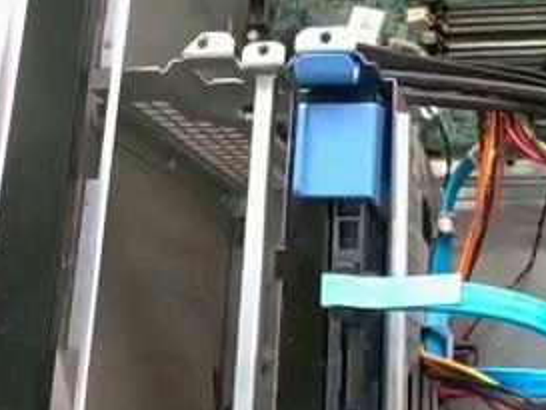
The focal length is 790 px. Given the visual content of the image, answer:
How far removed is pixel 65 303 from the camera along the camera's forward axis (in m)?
0.214

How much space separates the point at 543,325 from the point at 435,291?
1.07 inches

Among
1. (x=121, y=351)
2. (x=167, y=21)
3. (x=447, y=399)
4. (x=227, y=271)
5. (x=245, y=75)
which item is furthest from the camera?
(x=227, y=271)

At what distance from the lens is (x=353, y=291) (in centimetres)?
19.6

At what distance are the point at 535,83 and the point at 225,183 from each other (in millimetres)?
142

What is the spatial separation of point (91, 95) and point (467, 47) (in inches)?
7.47

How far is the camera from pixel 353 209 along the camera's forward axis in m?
0.215

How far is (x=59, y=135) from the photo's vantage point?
222 mm

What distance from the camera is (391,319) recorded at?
0.690 feet

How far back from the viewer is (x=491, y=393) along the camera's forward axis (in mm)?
225

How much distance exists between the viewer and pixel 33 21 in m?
0.233

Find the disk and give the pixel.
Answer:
(339, 307)

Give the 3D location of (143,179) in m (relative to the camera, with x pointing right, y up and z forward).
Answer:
(-0.045, 0.009, 0.297)

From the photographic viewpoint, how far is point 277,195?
8.90 inches

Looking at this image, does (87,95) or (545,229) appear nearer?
(87,95)

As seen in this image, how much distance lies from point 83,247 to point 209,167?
4.71 inches

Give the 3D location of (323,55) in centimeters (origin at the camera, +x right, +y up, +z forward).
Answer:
(1.4, 4.0, 21.5)

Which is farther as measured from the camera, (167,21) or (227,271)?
(227,271)
